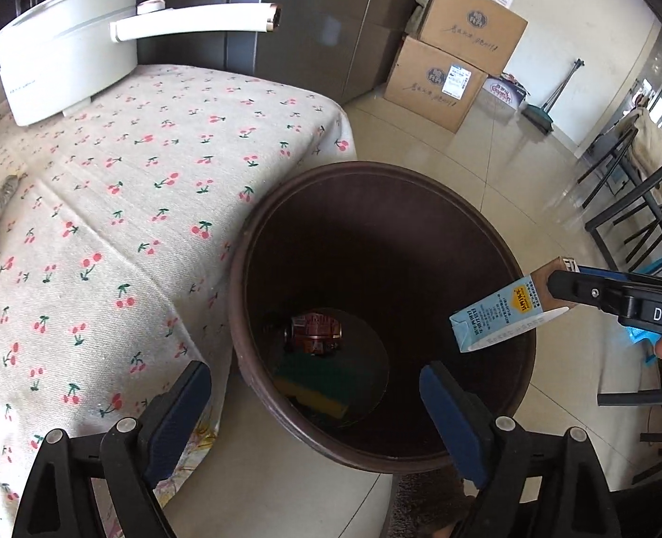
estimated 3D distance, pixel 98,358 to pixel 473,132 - 1.487 metres
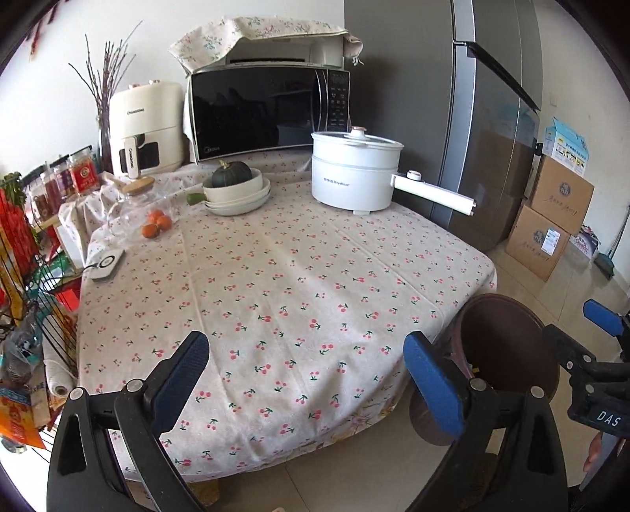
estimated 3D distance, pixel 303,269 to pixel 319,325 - 0.112 metres
